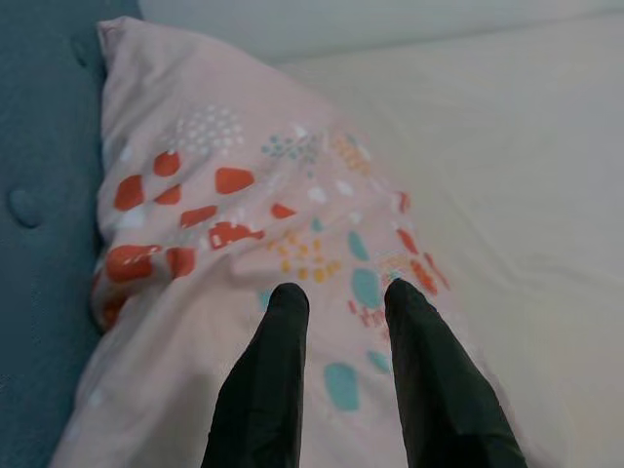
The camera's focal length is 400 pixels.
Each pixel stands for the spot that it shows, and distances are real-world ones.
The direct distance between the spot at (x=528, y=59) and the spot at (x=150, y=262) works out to 92.0 cm.
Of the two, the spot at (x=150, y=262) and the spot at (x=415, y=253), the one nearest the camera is the spot at (x=150, y=262).
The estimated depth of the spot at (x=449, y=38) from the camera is 92.1 cm.
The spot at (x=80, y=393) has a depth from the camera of 19.6 cm.
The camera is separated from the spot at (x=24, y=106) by 24.2 cm.
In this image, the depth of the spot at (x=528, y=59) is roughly 85.1 cm.
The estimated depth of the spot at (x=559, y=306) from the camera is 45.8 cm.
